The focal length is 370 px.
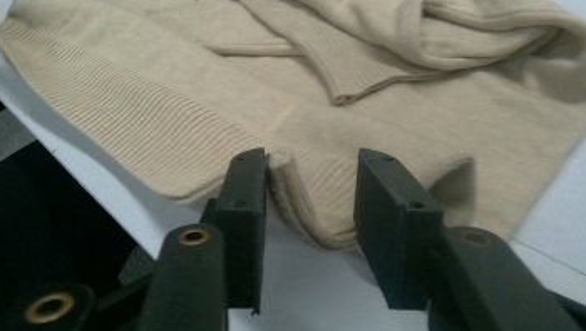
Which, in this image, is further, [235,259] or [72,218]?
[72,218]

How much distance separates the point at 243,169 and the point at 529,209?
0.145 metres

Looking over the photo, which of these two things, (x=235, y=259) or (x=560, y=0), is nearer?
(x=235, y=259)

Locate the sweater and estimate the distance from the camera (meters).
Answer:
(344, 62), 0.241 meters

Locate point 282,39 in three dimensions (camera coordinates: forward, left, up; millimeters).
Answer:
(272, 8, 95)

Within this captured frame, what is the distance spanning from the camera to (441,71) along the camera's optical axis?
0.227 metres

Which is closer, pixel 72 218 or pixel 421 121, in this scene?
pixel 421 121

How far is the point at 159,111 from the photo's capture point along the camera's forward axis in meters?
0.200

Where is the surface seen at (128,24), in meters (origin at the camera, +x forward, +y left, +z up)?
(0.272, 0.127, 0.109)

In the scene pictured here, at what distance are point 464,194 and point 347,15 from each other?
15.8 centimetres

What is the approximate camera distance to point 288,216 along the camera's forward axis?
11.7cm

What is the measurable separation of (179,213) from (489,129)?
17.1 centimetres

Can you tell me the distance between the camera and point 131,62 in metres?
0.241

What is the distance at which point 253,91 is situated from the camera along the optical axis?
0.224 m

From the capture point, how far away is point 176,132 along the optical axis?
0.189 meters

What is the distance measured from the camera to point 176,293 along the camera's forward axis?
55mm

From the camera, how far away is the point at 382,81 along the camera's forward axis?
0.228 meters

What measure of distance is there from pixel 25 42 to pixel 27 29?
0.019 m
